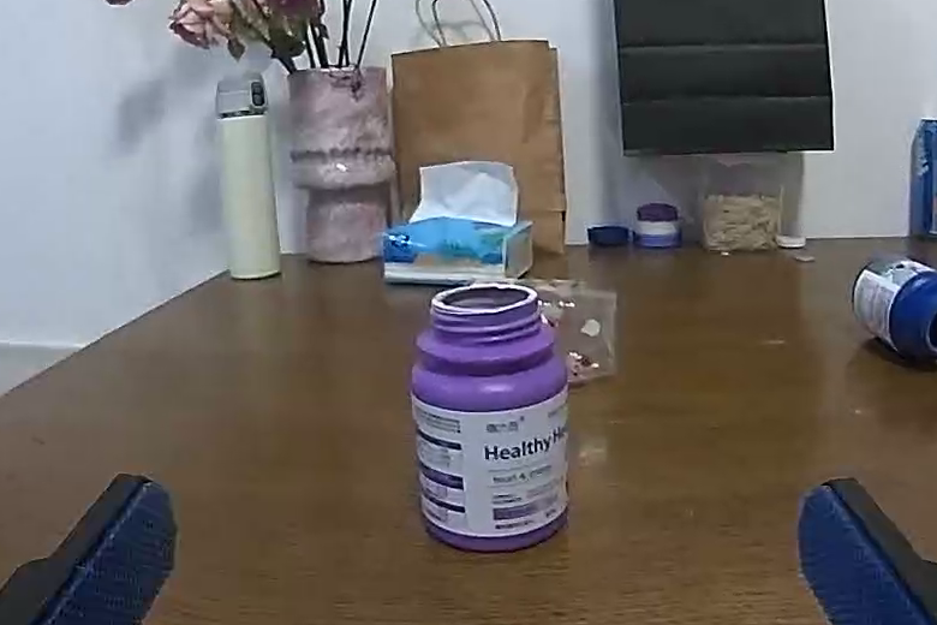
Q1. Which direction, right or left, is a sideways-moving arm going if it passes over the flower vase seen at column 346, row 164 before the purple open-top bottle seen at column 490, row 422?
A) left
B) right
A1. B

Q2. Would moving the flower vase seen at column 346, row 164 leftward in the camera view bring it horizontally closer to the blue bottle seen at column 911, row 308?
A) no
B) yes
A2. A

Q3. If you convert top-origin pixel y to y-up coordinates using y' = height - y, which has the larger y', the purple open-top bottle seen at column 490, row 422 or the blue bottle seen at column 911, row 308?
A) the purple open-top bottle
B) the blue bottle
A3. B

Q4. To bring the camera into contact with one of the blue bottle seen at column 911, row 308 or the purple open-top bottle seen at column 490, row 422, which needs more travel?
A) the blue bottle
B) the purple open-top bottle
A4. A

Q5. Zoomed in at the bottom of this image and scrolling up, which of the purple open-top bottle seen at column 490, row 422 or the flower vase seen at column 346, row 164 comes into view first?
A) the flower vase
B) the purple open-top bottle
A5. B

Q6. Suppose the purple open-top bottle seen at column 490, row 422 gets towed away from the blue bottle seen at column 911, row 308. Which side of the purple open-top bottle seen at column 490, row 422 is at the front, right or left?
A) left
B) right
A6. A

